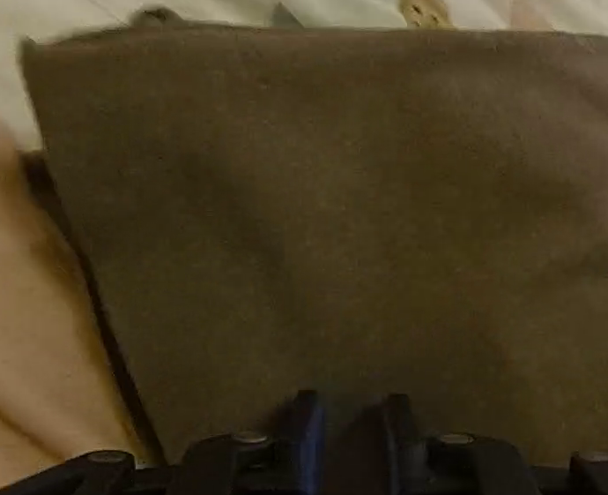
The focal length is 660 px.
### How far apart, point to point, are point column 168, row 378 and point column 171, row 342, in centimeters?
0.7cm.

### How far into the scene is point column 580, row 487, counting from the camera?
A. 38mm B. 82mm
B. 82mm

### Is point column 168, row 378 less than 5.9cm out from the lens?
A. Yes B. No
B. No

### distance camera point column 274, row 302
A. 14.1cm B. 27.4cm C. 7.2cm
A. 14.1cm

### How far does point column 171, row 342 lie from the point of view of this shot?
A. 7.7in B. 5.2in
B. 5.2in

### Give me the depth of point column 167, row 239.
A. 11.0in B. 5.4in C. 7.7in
B. 5.4in

